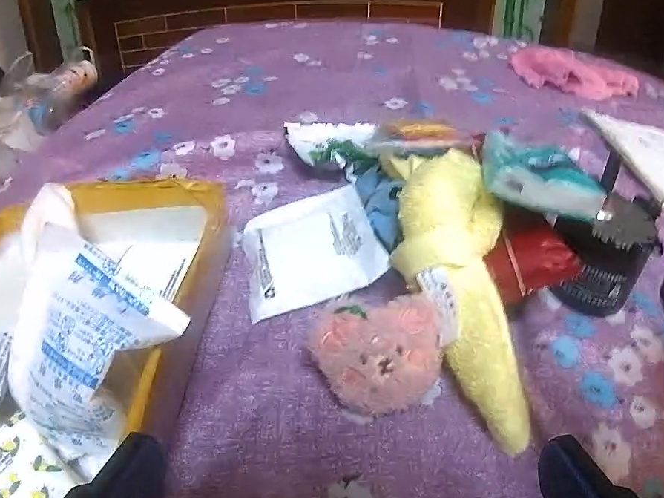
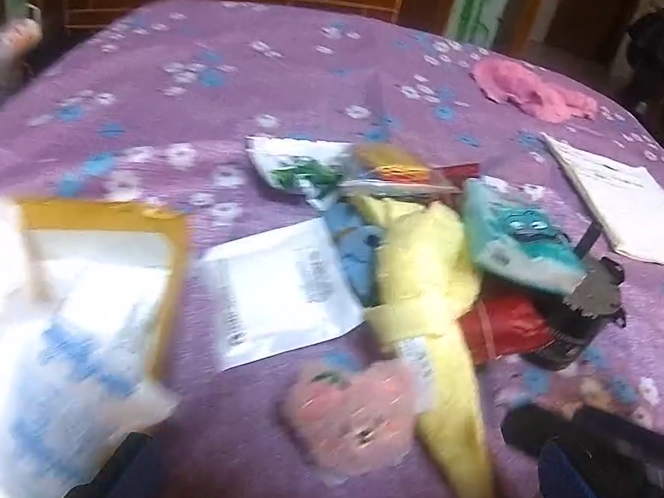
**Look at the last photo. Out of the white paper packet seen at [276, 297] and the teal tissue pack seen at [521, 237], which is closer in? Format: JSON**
{"estimate": "teal tissue pack"}

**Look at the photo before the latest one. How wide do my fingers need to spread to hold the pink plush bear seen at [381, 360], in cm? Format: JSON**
{"estimate_cm": 5.4}

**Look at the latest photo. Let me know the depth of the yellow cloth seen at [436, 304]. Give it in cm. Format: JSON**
{"estimate_cm": 20.3}

